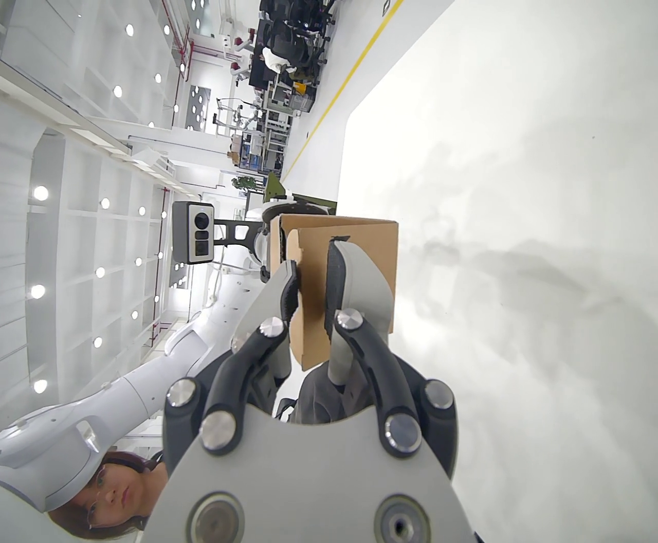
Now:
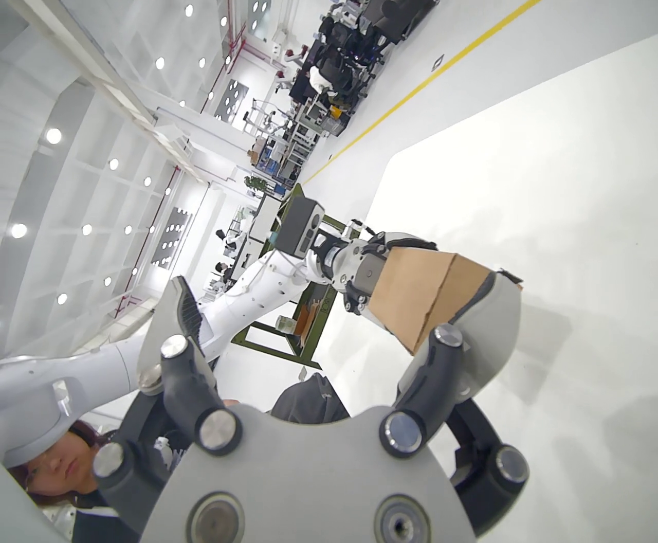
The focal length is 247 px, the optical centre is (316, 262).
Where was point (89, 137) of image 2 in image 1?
[74, 184]
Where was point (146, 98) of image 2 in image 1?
[115, 131]
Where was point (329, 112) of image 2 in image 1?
[294, 89]
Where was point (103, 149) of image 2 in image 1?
[91, 192]
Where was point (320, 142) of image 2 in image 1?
[294, 123]
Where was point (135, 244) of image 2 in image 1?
[150, 273]
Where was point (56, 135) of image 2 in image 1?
[43, 192]
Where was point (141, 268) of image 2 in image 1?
[162, 294]
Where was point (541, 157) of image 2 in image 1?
[482, 73]
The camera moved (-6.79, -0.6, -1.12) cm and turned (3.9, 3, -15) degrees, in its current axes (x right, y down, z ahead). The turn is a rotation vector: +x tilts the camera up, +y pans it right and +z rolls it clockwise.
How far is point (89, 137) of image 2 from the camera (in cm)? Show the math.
Match in image 1: (74, 184)
Lens distortion: too large to triangulate
Depth by eye ≈ 369.4 cm
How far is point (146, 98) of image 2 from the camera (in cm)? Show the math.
Match in image 1: (115, 131)
Lens distortion: too large to triangulate
Depth by eye ≈ 422.8 cm
